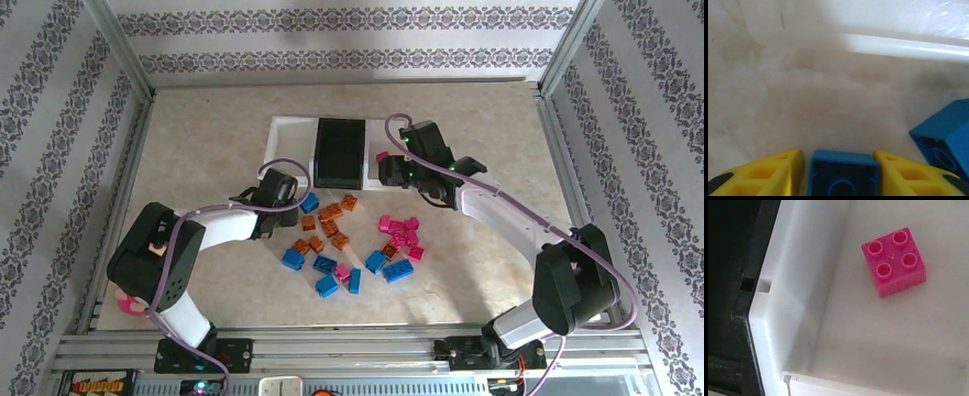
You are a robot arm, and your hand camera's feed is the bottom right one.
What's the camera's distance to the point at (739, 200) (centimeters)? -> about 30.4cm
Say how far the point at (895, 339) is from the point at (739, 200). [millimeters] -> about 166mm
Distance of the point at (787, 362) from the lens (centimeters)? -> about 20.4cm
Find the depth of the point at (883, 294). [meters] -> about 0.244m
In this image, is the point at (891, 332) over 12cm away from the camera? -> yes
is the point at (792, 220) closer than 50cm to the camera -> yes
